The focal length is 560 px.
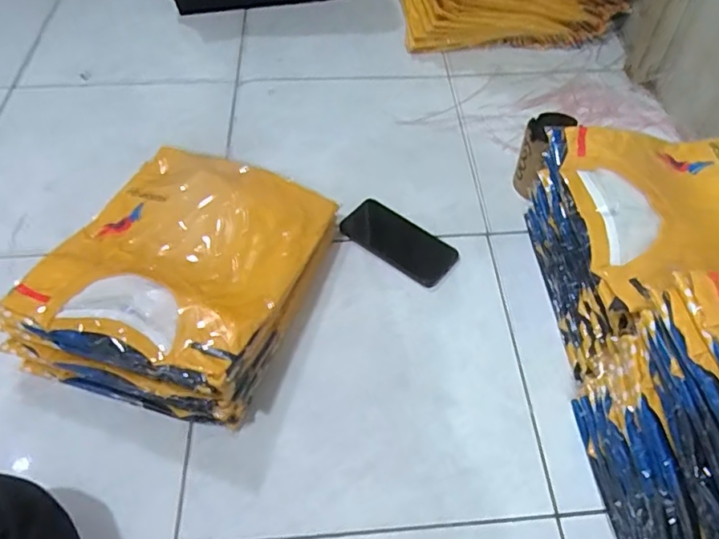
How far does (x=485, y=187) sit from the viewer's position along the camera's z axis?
94.0 centimetres

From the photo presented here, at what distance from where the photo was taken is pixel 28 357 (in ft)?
2.242

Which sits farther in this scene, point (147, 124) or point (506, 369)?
point (147, 124)

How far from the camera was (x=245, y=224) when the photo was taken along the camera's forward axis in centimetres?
73.8

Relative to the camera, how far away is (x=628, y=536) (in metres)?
0.555

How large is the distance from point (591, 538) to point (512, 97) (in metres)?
0.768

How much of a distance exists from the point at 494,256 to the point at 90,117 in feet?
2.465

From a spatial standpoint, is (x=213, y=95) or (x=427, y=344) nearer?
(x=427, y=344)

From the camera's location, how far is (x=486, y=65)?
3.594 feet

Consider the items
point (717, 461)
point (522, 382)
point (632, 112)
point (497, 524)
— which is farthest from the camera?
point (632, 112)

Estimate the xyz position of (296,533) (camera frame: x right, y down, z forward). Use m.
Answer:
(-0.065, 0.278, 0.598)

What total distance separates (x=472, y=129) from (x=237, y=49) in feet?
1.585

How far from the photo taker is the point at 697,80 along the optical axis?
0.919 m

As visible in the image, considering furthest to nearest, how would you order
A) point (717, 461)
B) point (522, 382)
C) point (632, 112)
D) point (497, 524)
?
point (632, 112), point (522, 382), point (497, 524), point (717, 461)

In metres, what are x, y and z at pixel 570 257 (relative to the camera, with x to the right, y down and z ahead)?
(0.264, -0.015, 0.690)

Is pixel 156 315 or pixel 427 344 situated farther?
pixel 427 344

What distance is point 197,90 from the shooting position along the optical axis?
43.62 inches

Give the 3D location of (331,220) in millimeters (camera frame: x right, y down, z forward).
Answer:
(-37, -67, 784)

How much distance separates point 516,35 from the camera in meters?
1.090

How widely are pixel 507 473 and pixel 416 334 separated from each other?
8.30 inches

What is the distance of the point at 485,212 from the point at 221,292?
46.2cm

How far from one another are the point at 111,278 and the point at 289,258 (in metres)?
0.203

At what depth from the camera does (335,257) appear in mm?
783
